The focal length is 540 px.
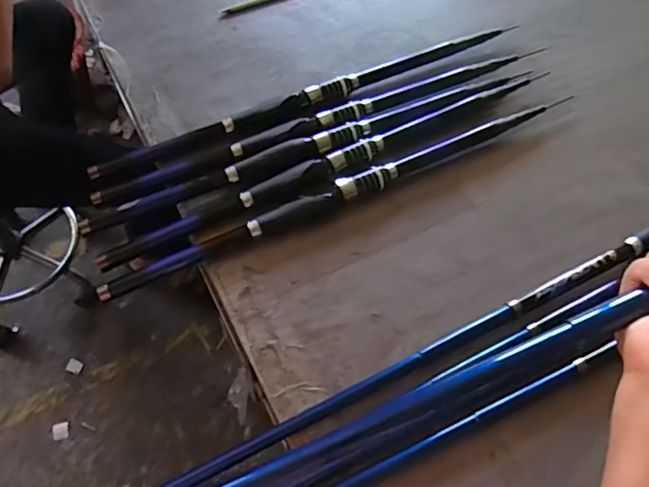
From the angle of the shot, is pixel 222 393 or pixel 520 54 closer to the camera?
pixel 520 54

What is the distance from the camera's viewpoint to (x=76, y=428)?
4.030 feet

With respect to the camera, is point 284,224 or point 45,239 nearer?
point 284,224

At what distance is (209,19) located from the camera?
0.775m

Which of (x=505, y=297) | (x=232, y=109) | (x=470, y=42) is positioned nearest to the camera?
(x=505, y=297)

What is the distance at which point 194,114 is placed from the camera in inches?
27.28

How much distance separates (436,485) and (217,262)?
12.33 inches

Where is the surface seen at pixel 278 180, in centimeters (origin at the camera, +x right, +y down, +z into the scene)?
(-5.3, -7.3, 62.3)

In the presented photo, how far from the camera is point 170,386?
1.274 meters

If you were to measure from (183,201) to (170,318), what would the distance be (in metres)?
0.800

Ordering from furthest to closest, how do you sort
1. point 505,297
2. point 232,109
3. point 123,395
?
1. point 123,395
2. point 232,109
3. point 505,297

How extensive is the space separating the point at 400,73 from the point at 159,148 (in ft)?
1.079

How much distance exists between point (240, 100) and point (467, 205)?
0.320 metres

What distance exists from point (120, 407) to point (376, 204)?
916 mm

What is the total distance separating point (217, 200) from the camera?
618mm

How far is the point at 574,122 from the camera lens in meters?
0.705

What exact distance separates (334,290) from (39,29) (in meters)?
1.092

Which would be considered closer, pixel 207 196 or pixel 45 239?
pixel 207 196

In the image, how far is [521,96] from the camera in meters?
0.718

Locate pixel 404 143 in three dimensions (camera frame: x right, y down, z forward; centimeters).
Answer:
(9.9, -12.2, 66.0)

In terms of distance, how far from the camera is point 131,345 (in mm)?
1341

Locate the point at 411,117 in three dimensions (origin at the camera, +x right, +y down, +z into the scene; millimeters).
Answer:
(110, -160, 683)

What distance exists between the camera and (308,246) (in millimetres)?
600
